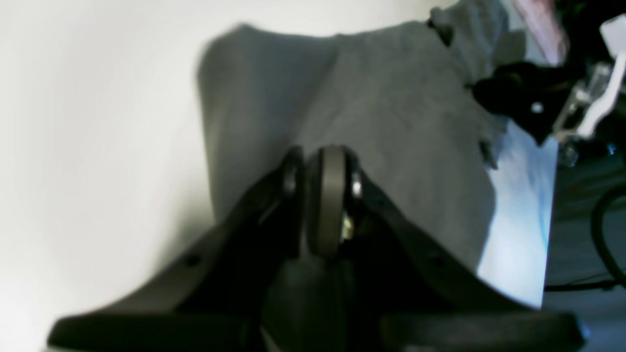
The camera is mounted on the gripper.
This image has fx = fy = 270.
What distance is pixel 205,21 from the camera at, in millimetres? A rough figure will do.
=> 148 mm.
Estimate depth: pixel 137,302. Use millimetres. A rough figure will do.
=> 52 mm.
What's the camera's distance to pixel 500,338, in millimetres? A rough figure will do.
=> 40 mm.
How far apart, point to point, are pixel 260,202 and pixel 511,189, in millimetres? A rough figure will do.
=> 310 mm.
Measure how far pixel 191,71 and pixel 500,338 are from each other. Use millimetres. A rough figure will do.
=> 159 mm.
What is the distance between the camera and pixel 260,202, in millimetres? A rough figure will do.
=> 88 mm.
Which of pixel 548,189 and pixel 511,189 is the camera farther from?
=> Pixel 548,189.
